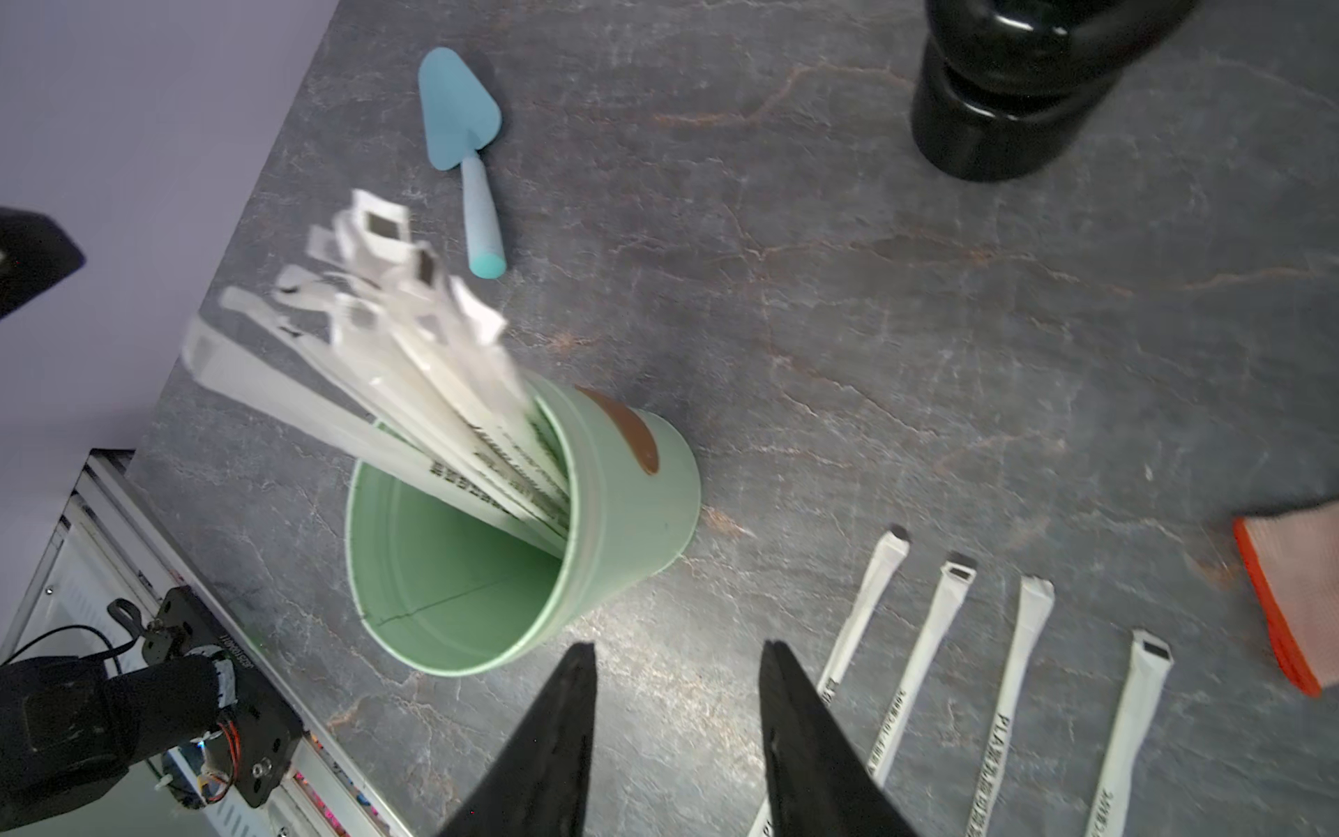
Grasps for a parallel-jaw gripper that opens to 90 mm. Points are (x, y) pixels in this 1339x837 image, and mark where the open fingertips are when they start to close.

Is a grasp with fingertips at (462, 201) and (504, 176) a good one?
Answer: Yes

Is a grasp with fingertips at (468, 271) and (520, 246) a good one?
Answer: No

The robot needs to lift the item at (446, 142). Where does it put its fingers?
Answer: [[456, 192], [504, 165]]

